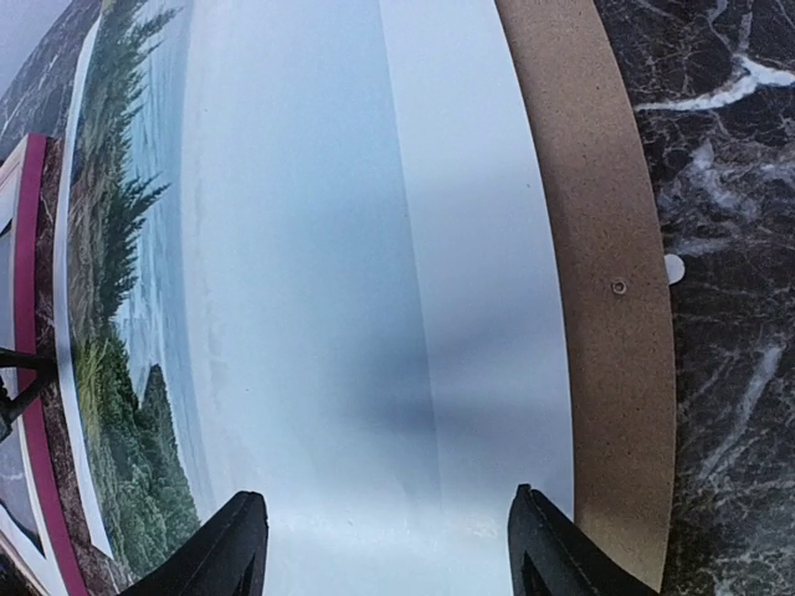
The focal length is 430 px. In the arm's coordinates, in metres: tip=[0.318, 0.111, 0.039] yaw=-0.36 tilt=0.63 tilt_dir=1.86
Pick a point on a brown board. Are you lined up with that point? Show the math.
Brown board: at (600, 199)
Spot straight below the gripper: (424, 479)
Error right in the image ≈ 0.050 m
Error up in the image ≈ 0.079 m
Image right, in the arm's axes = (cos(yaw), sin(yaw)) = (cos(-0.36), sin(-0.36)) = (0.936, -0.352)
Image up, in the arm's axes = (-sin(yaw), cos(yaw)) = (0.352, 0.936)
Move = error right × image right + error up × image up = 0.050 × (0.936, -0.352) + 0.079 × (0.352, 0.936) = (0.075, 0.056) m
New position = tip + move = (0.318, 0.111) + (0.075, 0.056) = (0.393, 0.167) m
Distance to move = √(0.075² + 0.056²) = 0.094 m
Lined up (within 0.02 m)? 0.094 ≥ 0.02, so no
